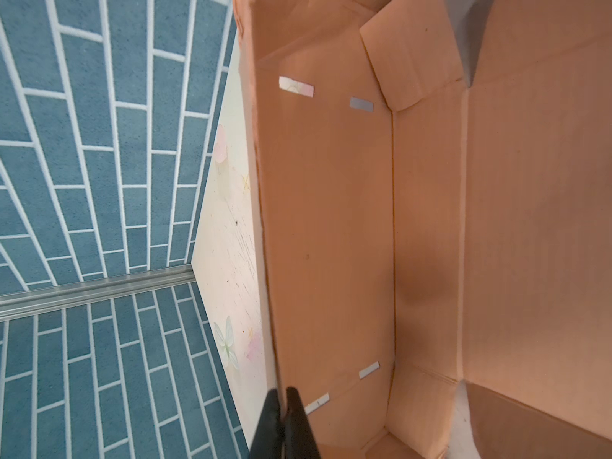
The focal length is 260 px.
Prompt: For this photo, is the spot at pixel (45, 171) or the spot at pixel (39, 82) closer to the camera?
Response: spot at pixel (39, 82)

Prompt: need distance the spot at pixel (35, 327) to the spot at pixel (45, 171)
Measure in centimetres. Just the number.
Response: 31.5

Prompt: What depth would a depth sensor at the camera report for the spot at pixel (76, 76), in centimetres? Just the number.
Response: 27.1

Prompt: Next: depth of the spot at pixel (35, 327) minus depth of the spot at pixel (262, 383). Measure in centimetres. Just the number.
Response: 7.9

Prompt: From this vantage point, how far off is the spot at pixel (13, 367), in centimetres? Just the number.
Response: 37.7

Prompt: Measure how far the spot at pixel (589, 28) and the spot at pixel (39, 82) are from each other. Measure in centimetres. Just the number.
Response: 41.6

Prompt: Estimate depth: the spot at pixel (589, 28). Measure in centimetres. Just the number.
Response: 10.7

